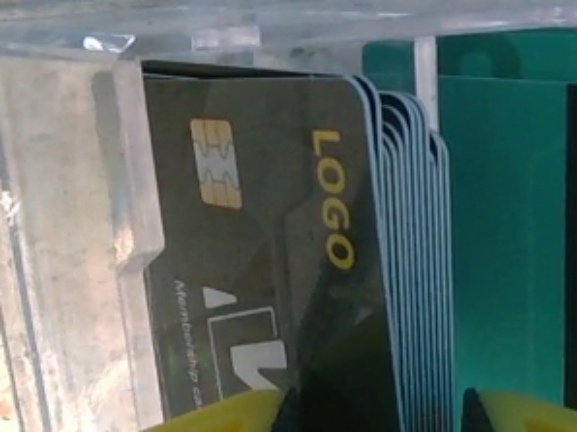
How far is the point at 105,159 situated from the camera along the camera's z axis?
0.409ft

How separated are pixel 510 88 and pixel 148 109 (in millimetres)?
47

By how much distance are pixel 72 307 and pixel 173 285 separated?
0.118 feet

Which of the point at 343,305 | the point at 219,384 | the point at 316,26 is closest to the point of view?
the point at 343,305

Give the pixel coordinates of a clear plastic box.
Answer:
(41, 198)

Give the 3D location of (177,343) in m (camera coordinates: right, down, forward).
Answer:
(-0.015, 0.017, 0.107)

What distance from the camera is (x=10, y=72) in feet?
0.390

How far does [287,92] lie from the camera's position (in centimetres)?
7.9

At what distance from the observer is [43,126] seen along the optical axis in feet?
0.402

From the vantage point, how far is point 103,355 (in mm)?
137

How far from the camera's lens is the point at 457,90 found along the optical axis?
105 millimetres

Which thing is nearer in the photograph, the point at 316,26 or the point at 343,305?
the point at 343,305

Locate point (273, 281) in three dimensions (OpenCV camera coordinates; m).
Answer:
(-0.001, 0.007, 0.090)

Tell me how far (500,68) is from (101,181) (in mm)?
66

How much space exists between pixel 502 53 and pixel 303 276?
0.146ft

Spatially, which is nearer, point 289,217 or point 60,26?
point 289,217

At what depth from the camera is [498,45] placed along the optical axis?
0.340ft

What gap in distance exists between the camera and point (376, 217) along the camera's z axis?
2.99 inches
